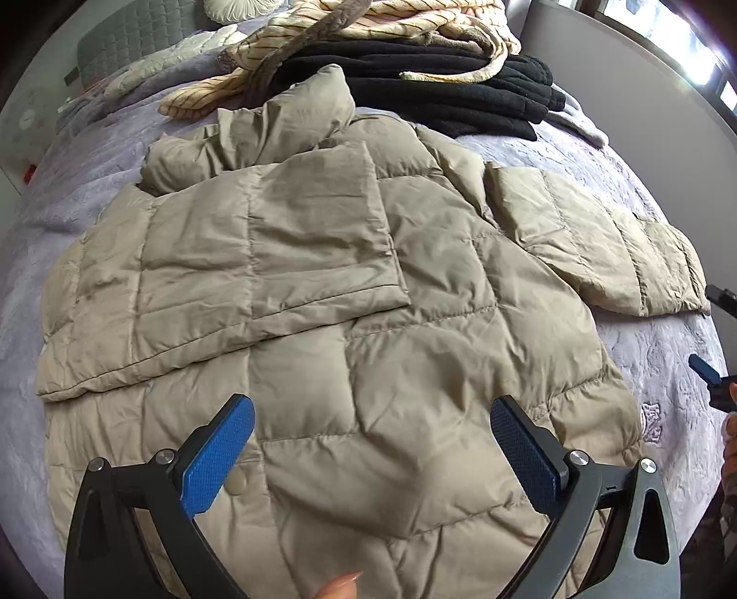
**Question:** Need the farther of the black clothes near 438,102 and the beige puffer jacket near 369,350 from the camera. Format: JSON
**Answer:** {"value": "black clothes"}

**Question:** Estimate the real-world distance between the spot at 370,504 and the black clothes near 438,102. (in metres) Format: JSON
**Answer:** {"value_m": 0.411}

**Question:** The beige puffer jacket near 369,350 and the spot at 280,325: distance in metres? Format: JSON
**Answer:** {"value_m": 0.054}

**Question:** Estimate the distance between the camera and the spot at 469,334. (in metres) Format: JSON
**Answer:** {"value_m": 0.162}

